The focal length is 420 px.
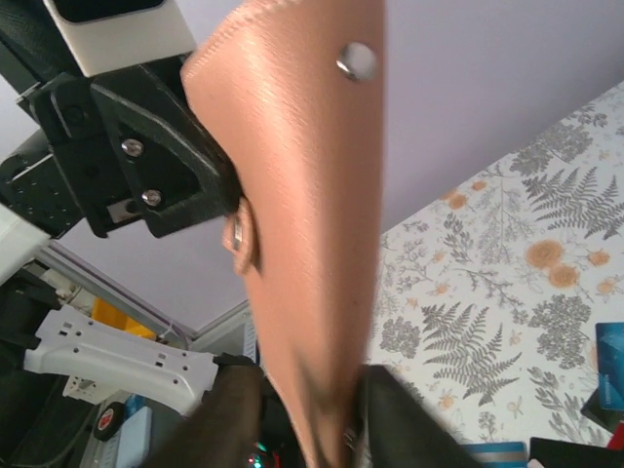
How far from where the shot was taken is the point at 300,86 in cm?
7.8

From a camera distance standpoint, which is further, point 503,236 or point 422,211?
point 422,211

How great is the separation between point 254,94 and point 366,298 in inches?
1.90

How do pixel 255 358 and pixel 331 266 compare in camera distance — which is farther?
pixel 255 358

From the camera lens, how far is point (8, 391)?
2.007m

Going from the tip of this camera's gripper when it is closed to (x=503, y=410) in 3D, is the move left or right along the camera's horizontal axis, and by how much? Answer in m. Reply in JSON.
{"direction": "right", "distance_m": 0.192}

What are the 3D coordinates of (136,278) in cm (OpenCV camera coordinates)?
(-33.8, 8.5, 79.6)

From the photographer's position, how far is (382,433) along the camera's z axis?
7.3cm

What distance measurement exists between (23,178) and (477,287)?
0.488 m

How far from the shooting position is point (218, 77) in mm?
103

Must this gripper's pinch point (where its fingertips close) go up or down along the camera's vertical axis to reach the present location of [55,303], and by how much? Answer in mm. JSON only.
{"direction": "down", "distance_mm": 38}

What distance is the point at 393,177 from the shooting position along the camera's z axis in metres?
0.706

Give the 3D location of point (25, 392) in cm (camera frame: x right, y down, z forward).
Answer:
(-143.8, 79.6, 205.2)

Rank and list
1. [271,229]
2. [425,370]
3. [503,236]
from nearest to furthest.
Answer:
[271,229], [425,370], [503,236]

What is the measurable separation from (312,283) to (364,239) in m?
0.014

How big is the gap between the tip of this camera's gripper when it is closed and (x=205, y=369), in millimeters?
424

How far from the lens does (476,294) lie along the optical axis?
52.5 centimetres

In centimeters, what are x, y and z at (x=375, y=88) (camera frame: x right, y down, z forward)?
(1.2, -2.7, 7.8)

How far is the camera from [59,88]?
151 millimetres

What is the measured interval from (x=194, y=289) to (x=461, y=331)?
20.55 inches

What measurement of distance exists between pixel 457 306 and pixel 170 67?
47.0cm

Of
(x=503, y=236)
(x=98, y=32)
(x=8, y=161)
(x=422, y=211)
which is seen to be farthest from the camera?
(x=422, y=211)

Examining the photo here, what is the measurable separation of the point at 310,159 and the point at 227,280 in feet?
2.499

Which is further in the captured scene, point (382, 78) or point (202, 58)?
point (202, 58)

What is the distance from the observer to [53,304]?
16.92 inches

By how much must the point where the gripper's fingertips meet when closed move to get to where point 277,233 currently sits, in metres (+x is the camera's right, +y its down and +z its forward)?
(-0.009, -0.035, 0.003)

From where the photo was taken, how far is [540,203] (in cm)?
55.3
